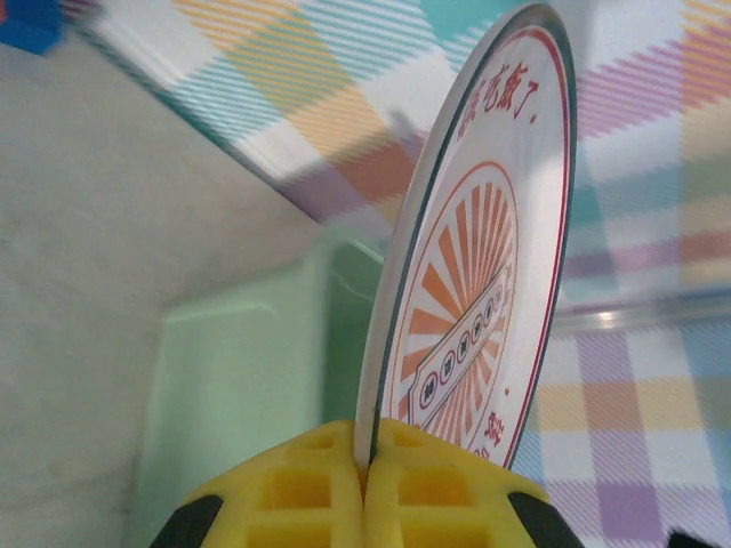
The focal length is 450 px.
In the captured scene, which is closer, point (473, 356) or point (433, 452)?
point (433, 452)

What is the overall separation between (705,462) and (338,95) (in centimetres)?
81.2

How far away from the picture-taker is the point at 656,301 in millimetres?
824

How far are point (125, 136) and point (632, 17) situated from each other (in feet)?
1.420

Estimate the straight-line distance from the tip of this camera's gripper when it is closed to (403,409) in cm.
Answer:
3.1

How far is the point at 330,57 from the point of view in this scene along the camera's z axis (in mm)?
402

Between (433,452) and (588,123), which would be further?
(588,123)

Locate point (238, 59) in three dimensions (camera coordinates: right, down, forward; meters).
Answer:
(-0.111, -0.198, 0.410)

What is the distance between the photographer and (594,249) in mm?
672

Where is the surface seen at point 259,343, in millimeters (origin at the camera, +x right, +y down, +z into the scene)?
(-69, 47, 314)

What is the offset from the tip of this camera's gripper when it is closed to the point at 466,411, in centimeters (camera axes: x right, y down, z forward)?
(4.0, 1.6, 7.6)

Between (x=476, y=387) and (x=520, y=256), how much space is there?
0.057 meters

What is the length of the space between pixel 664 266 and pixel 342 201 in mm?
525

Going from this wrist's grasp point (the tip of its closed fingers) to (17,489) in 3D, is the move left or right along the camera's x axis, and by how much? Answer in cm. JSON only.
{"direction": "left", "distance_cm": 21.9}

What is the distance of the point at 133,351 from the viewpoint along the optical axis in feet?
1.198

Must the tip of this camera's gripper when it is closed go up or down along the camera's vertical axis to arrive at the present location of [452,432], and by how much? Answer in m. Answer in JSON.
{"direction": "down", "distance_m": 0.021}

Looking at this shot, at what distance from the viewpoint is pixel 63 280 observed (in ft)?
1.077

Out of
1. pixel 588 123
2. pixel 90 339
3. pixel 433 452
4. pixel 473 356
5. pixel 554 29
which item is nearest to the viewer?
pixel 433 452

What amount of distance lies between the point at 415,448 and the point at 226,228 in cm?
43.5

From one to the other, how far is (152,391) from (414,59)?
36.6 centimetres

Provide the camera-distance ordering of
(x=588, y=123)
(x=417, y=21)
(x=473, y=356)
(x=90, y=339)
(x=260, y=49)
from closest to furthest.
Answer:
(x=473, y=356)
(x=90, y=339)
(x=417, y=21)
(x=260, y=49)
(x=588, y=123)

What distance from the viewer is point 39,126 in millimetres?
333

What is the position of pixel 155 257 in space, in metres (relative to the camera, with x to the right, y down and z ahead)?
(-0.181, -0.016, 0.397)

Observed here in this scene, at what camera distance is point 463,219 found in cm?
13.1

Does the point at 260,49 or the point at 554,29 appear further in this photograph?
the point at 260,49

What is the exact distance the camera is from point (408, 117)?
1.508ft

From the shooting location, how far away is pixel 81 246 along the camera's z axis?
1.128 feet
